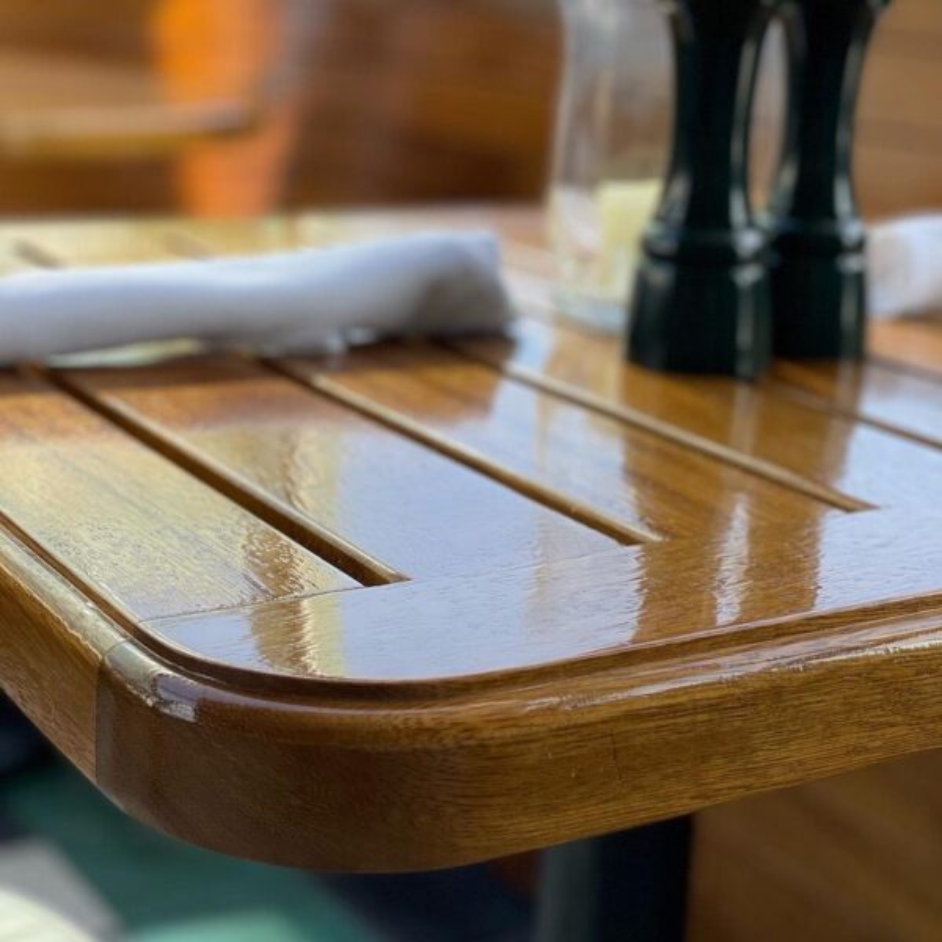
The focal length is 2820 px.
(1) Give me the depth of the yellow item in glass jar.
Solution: Roughly 120.3 cm
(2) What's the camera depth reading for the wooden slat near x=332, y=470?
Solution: Roughly 94.6 cm
